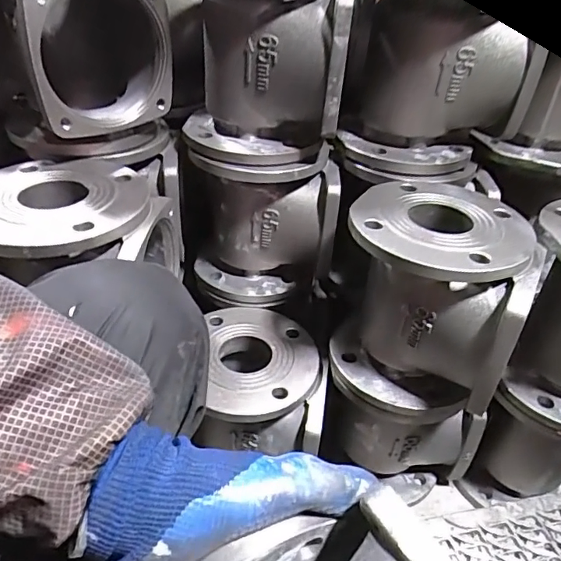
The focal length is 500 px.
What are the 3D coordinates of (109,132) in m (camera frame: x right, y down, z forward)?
(-0.185, -0.160, 0.538)

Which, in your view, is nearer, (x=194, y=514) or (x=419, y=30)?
(x=194, y=514)

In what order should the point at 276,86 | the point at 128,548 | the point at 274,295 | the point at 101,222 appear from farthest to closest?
1. the point at 274,295
2. the point at 276,86
3. the point at 101,222
4. the point at 128,548

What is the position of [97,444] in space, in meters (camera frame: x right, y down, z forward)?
(-0.081, 0.073, 0.221)

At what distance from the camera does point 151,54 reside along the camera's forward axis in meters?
0.537

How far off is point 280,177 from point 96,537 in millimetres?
421

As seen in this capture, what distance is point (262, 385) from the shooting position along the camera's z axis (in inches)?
22.35

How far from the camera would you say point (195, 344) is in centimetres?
32.9

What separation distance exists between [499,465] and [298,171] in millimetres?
463

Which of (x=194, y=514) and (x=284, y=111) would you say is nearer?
(x=194, y=514)

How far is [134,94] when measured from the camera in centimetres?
57.1

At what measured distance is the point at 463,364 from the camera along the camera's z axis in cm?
48.6

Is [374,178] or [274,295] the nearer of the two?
[374,178]

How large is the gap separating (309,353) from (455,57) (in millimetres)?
368

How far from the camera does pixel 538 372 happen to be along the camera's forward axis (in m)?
0.565

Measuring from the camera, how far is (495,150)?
23.88 inches

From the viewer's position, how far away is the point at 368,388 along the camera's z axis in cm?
55.2

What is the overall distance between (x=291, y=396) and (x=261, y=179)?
24.9 cm

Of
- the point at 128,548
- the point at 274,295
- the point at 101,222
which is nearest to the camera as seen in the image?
the point at 128,548

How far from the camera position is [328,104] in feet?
1.713

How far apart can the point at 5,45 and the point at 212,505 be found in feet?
1.985

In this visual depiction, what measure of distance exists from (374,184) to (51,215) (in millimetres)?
332

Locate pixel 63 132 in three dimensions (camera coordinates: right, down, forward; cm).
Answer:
(-22.0, -15.0, 50.4)
